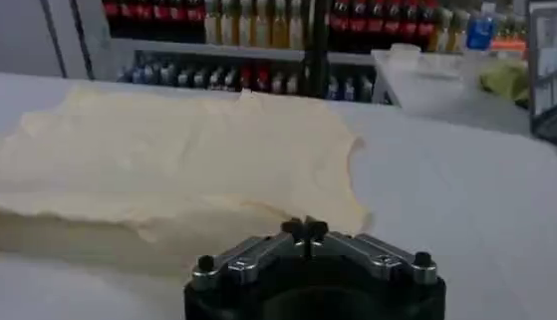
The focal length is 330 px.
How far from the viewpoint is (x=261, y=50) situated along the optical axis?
1.37m

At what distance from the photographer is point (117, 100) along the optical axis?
65.2 cm

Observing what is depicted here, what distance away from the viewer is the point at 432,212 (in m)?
0.40

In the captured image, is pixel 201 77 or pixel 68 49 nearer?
pixel 201 77

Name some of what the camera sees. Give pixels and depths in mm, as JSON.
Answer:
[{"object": "shirt", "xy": [173, 157], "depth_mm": 489}]

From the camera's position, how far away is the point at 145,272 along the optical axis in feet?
1.06

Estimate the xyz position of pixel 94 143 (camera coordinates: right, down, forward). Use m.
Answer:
(-0.286, -0.026, 0.516)

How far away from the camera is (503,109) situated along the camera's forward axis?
2.343ft

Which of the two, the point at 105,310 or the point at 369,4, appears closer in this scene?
the point at 105,310

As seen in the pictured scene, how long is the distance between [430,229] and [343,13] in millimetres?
1153

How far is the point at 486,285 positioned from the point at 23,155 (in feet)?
2.01

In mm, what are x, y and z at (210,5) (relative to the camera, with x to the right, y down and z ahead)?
(-277, -632, 1334)

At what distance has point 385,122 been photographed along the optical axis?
2.035ft

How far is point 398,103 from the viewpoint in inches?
29.32

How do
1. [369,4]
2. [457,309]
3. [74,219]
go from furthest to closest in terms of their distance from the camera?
[369,4] → [74,219] → [457,309]

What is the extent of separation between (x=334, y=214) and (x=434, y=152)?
9.87 inches

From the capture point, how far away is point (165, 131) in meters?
0.56

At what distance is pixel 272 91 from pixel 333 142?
0.98 m
